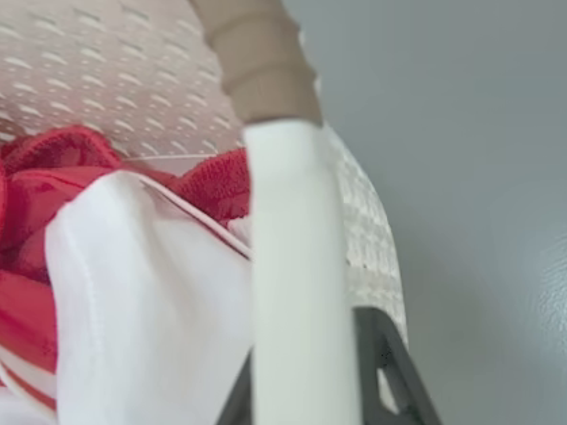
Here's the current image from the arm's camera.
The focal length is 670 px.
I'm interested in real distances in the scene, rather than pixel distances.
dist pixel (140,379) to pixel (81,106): 8.6 cm
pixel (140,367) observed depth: 15.7 cm
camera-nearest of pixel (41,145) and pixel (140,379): pixel (140,379)
